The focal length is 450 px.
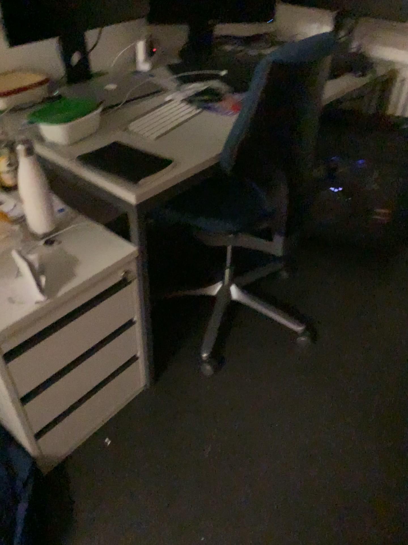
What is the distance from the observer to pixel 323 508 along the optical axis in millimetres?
1269

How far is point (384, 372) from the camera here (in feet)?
5.39

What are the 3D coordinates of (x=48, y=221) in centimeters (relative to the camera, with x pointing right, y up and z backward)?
(-39, 11, -115)

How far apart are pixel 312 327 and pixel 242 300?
0.98ft

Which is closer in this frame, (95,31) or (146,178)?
(146,178)

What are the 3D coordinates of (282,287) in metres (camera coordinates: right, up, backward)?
(0.34, -0.09, -1.97)

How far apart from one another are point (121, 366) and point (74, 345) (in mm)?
246

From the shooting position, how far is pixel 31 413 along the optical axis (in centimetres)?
119

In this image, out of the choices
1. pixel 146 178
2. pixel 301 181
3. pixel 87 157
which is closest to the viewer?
pixel 146 178

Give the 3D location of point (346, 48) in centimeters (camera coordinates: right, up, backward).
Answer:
(62, 94, -196)

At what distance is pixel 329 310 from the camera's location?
1875 millimetres

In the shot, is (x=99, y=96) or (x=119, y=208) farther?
(x=99, y=96)

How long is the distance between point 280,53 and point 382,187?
1.26m

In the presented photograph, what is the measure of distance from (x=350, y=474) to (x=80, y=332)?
894mm

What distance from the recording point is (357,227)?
86.7 inches

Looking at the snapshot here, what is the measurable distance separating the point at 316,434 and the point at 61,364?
826 millimetres

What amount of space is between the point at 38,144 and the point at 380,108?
5.24 ft

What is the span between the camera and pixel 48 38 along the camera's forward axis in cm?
157

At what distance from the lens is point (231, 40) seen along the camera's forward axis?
219 centimetres

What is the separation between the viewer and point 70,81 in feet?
5.15

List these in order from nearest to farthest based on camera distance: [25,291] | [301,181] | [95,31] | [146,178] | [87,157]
[25,291] → [146,178] → [87,157] → [301,181] → [95,31]

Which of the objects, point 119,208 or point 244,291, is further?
point 244,291

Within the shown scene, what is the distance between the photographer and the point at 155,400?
60.2 inches
